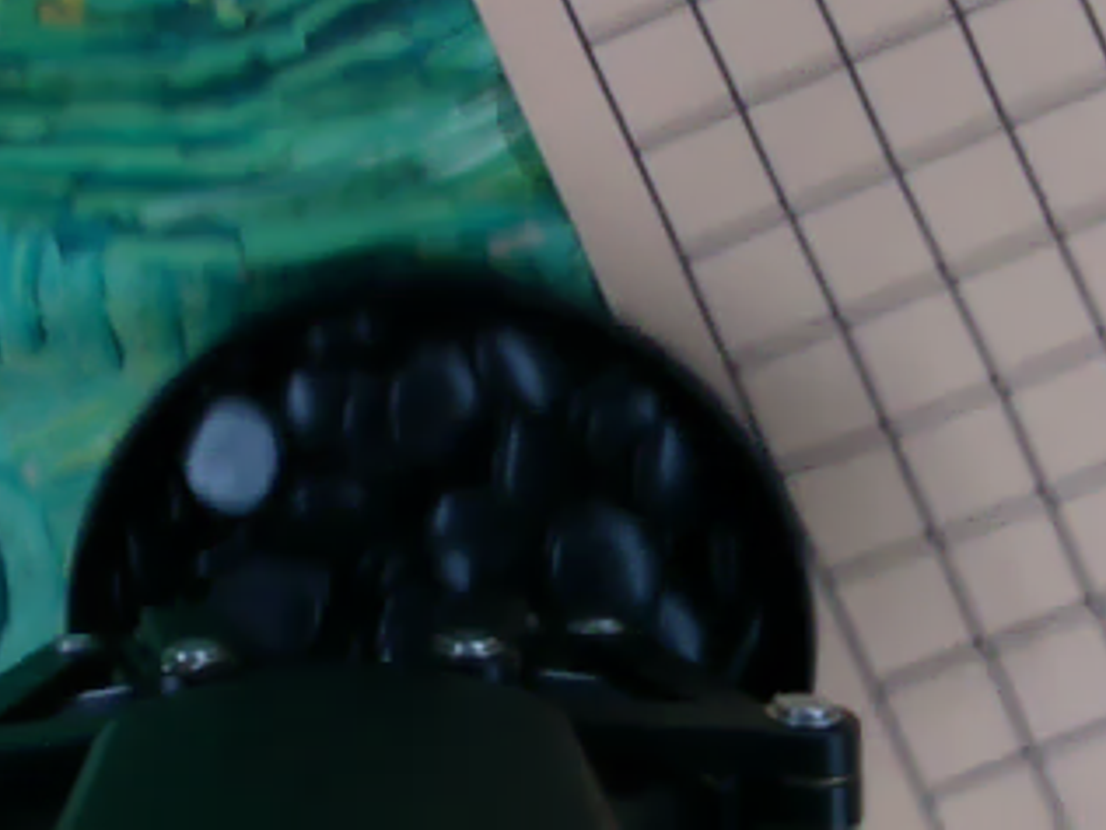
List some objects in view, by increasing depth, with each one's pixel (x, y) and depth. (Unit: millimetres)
1. black go stone: [670, 481], 278 mm
2. black go stone: [600, 558], 279 mm
3. black go stone: [617, 415], 280 mm
4. black go stone: [680, 628], 281 mm
5. black go stone: [530, 464], 282 mm
6. black go stone: [519, 369], 283 mm
7. black go stone: [474, 541], 284 mm
8. black go stone: [435, 397], 285 mm
9. black go stone: [316, 400], 288 mm
10. black go stone: [323, 513], 288 mm
11. black go stone: [232, 457], 290 mm
12. black go stone: [274, 607], 291 mm
13. black round bowl: [145, 541], 294 mm

